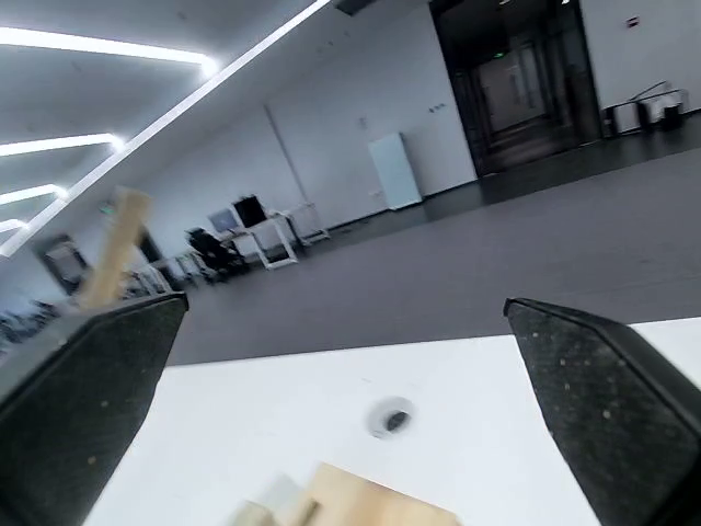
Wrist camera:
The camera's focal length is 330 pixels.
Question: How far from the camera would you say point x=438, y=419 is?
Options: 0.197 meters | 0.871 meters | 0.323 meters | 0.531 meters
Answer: 0.323 meters

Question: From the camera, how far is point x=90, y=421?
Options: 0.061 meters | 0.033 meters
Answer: 0.061 meters

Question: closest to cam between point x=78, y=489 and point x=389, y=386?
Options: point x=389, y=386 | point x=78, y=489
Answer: point x=78, y=489

